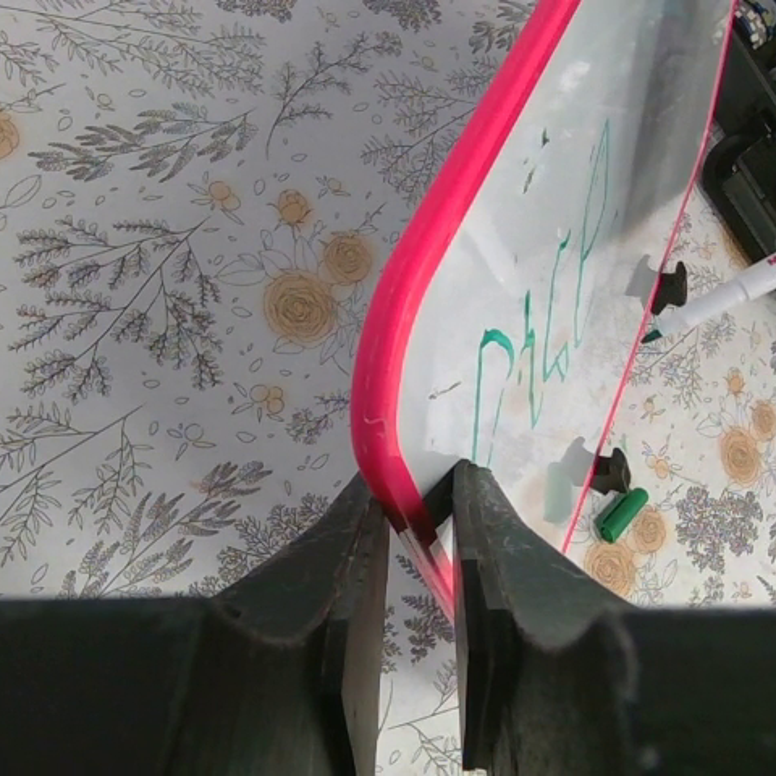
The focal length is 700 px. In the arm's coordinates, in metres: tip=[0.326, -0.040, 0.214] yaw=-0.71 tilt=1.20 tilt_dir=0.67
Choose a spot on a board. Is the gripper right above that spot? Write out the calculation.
Board: at (442, 403)
Where the gripper would land: (427, 482)
Error right in the image ≈ -0.008 m (as if seen from straight overhead; perspective puts the point's pixel right of the landing spot)
Error up in the image ≈ 0.010 m
Image right, in the arm's axes = (cos(yaw), sin(yaw)) = (cos(-0.71), sin(-0.71)) = (0.758, -0.652)
Image up, in the arm's axes = (-sin(yaw), cos(yaw)) = (0.652, 0.758)
Move = error right × image right + error up × image up = -0.008 × (0.758, -0.652) + 0.010 × (0.652, 0.758) = (0.000, 0.013) m
New position = tip + move = (0.326, -0.040) + (0.000, 0.013) = (0.326, -0.027) m
Distance to move = √(0.000² + 0.013²) = 0.013 m
Lined up (within 0.02 m)? 0.013 < 0.02, so yes
